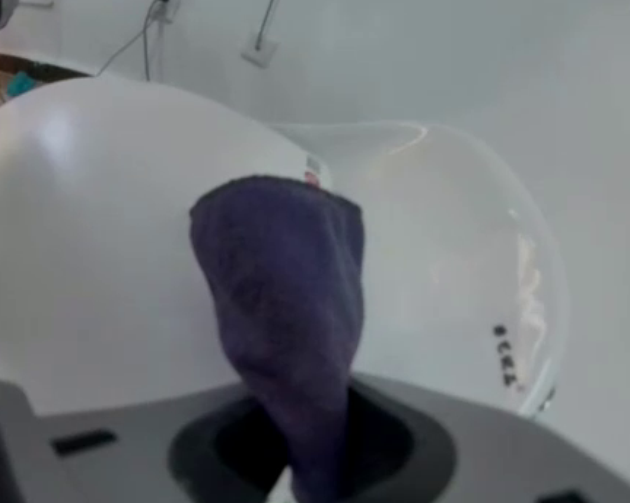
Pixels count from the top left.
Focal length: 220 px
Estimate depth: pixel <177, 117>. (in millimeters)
Looks like 193 mm.
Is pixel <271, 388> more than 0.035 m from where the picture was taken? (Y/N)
Y.
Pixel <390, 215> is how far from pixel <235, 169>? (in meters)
Around 0.169 m.
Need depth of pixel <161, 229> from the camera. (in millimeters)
Pixel <161, 229> sits about 135 mm away.
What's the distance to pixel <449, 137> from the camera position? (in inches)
Approximately 8.8 in.
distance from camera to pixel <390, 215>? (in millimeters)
Its depth is about 241 mm.
